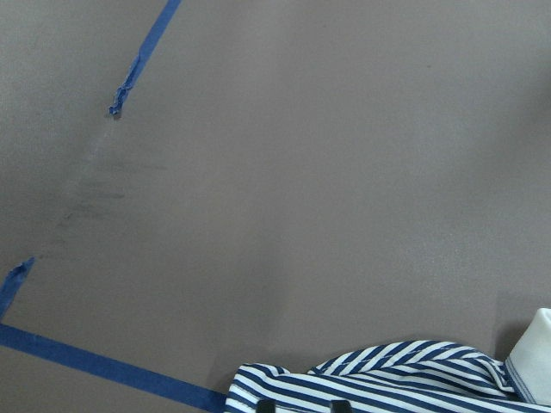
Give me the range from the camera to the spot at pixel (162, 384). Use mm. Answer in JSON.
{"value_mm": 212}
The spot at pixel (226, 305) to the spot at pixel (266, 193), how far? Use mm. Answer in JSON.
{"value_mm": 76}
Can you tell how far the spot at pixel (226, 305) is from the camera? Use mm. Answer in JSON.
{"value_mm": 232}
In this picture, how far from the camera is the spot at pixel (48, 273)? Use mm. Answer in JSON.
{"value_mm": 228}
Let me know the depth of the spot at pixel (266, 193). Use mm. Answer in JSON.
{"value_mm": 262}
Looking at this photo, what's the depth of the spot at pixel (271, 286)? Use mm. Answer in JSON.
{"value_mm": 239}
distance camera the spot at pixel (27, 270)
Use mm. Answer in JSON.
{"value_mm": 227}
